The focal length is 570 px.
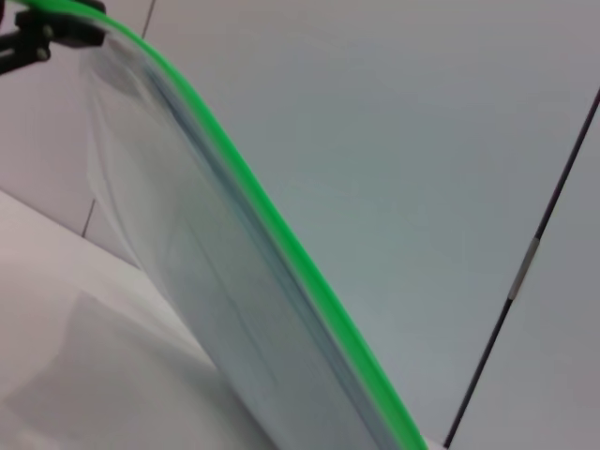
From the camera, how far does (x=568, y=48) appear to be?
0.383 m

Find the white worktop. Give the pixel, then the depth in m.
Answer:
[66, 376], 0.359 m

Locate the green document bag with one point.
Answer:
(217, 282)

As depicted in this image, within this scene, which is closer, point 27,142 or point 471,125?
point 471,125

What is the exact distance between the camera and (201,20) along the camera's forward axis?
51.9 cm

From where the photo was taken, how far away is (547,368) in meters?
0.394

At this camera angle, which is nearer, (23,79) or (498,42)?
(498,42)

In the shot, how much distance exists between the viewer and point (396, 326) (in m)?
0.438

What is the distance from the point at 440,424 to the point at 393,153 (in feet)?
0.677

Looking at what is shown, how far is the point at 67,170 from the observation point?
59.6 centimetres

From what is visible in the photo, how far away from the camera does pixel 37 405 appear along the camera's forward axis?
324 millimetres

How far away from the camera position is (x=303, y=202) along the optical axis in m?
0.472

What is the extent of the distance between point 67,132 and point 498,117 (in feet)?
1.401

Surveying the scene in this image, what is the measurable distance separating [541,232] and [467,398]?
13.2cm

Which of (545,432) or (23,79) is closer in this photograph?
(545,432)

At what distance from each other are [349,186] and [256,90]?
12.2cm

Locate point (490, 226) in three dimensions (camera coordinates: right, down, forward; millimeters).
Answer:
(130, 0, 404)

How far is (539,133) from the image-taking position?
389mm

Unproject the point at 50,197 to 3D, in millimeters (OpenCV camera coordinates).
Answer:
(-272, -31, 609)
